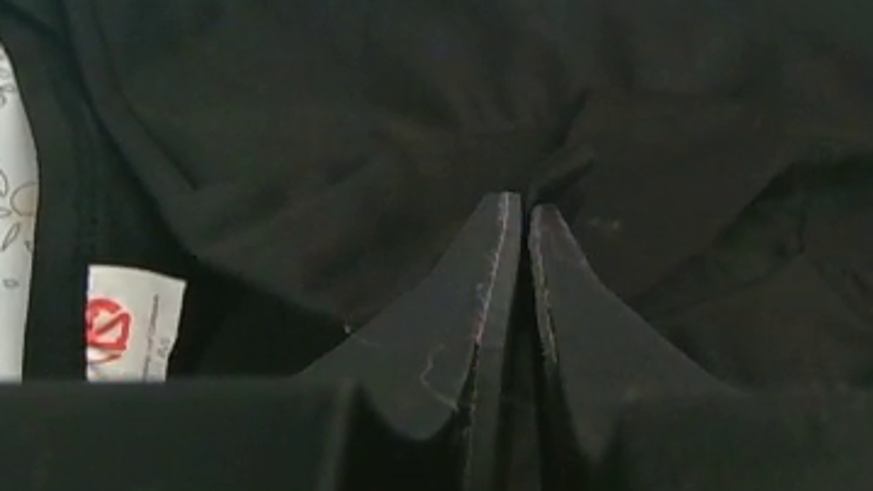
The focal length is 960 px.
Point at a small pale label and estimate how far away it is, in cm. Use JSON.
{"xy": [134, 324], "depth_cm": 22.5}
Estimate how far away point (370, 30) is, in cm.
28.0
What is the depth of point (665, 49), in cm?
31.1
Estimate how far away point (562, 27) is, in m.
0.299
